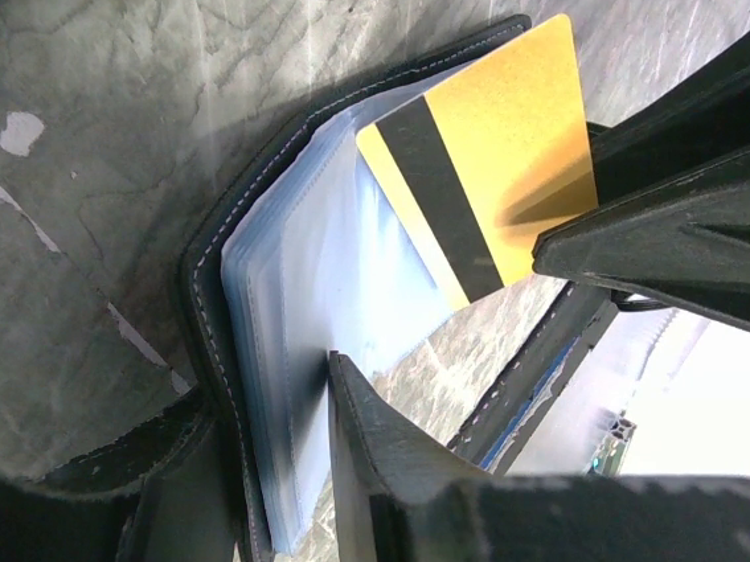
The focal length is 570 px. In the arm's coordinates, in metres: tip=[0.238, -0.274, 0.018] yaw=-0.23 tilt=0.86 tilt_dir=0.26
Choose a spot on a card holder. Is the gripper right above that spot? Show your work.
Card holder: pixel (212, 348)
Going straight down, the gripper lands at: (287, 362)
Gap right in the picture ≈ -0.034 m
Gap up in the picture ≈ 0.029 m
Picture right, in the arm's axes = (cos(yaw), sin(yaw)) = (cos(-0.23), sin(-0.23)) = (0.974, -0.228)
Picture up, in the arm's axes = (-sin(yaw), cos(yaw)) = (0.228, 0.974)
Move = gap right × picture right + gap up × picture up = -0.034 × (0.974, -0.228) + 0.029 × (0.228, 0.974) = (-0.027, 0.036) m
Goal = tip + move = (0.238, -0.274) + (-0.027, 0.036) = (0.211, -0.238) m
Length of the move = √((-0.027)² + 0.036²) = 0.045 m
Lined up (within 0.02 m)? 0.045 ≥ 0.02, so no
